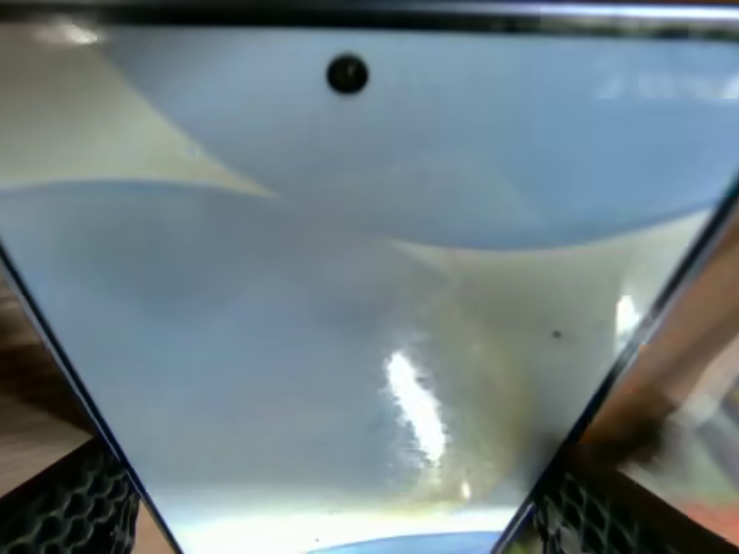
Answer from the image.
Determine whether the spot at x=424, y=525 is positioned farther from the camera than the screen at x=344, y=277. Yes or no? Yes.
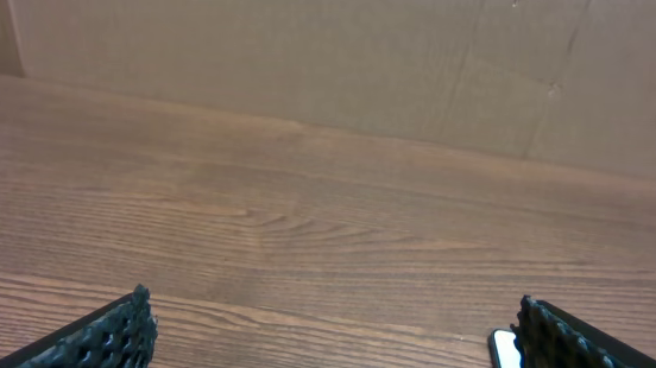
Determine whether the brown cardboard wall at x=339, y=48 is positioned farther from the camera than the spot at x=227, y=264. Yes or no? Yes.
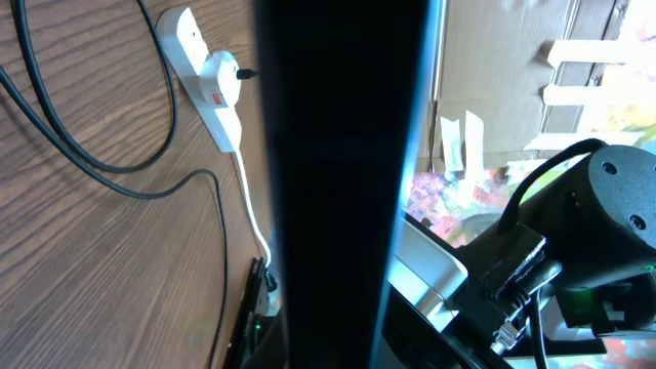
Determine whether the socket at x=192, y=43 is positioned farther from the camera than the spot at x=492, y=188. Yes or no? No.
